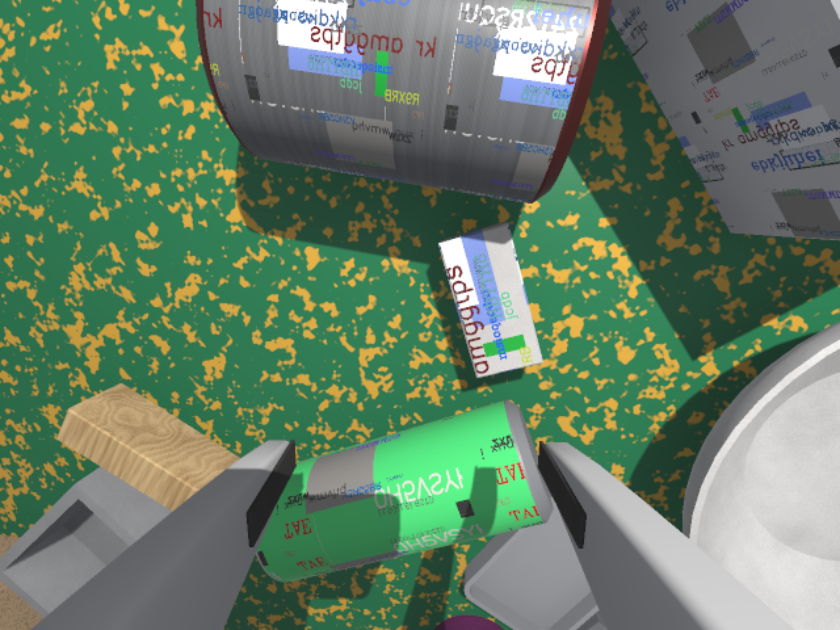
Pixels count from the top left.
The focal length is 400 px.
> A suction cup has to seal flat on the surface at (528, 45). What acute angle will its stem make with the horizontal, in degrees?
Approximately 88°
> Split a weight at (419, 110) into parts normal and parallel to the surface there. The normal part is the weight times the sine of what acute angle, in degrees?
Approximately 58°
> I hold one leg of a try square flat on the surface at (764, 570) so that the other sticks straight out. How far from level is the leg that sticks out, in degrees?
Approximately 58°
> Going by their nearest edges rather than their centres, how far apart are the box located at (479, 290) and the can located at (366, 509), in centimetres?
Approximately 1.5 cm
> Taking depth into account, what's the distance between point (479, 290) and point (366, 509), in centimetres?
Approximately 10.4 cm
